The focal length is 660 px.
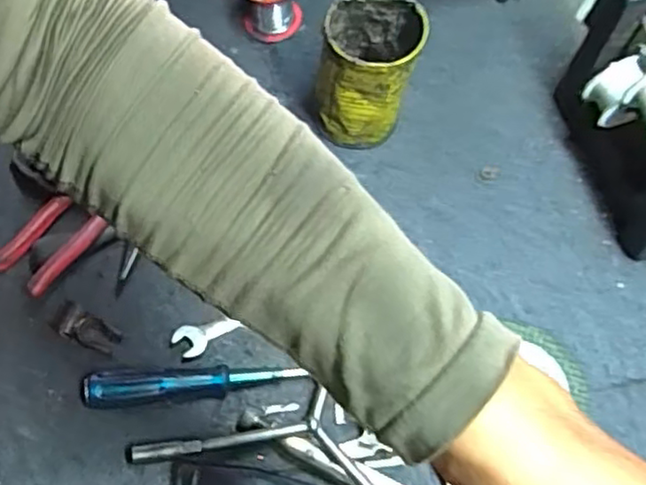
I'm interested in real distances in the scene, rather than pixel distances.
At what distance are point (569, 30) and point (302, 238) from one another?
1.740 feet

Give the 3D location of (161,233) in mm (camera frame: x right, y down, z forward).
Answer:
(-61, -3, 240)

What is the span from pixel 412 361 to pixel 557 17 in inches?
21.92

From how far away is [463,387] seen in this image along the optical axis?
21.1 centimetres

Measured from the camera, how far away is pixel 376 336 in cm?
21.9

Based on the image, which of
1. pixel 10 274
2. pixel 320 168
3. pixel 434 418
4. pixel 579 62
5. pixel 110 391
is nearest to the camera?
pixel 434 418

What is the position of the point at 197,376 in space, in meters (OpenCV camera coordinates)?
(-0.094, 0.099, 0.480)

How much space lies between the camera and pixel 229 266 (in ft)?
0.779

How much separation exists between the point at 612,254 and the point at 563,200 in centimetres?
5.7

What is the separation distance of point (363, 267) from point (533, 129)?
44.0 centimetres

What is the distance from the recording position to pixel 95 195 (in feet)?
0.828

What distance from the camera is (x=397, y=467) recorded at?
490mm

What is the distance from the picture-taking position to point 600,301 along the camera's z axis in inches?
22.13

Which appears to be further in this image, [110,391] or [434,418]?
[110,391]

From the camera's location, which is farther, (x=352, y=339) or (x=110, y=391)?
(x=110, y=391)

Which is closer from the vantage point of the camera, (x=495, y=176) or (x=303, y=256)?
(x=303, y=256)

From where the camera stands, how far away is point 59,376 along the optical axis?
1.594 ft

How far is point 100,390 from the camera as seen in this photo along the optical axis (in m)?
0.460

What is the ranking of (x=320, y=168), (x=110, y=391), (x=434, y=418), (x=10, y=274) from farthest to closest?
(x=10, y=274) → (x=110, y=391) → (x=320, y=168) → (x=434, y=418)

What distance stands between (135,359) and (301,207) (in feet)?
1.033

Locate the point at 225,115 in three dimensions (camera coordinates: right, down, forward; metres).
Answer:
(-0.036, -0.045, 0.236)

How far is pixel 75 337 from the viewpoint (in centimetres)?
49.7

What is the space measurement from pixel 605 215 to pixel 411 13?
9.01 inches
